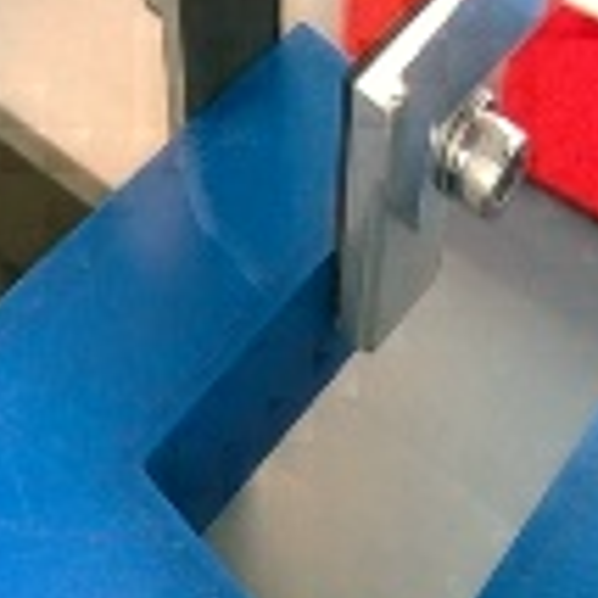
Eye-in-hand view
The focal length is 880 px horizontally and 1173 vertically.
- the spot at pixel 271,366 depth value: 13.0 cm
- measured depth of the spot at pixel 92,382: 12.1 cm
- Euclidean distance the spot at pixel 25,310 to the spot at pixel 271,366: 3.7 cm
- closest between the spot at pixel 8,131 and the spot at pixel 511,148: the spot at pixel 511,148
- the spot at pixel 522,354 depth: 26.3 cm
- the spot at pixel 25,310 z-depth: 12.7 cm
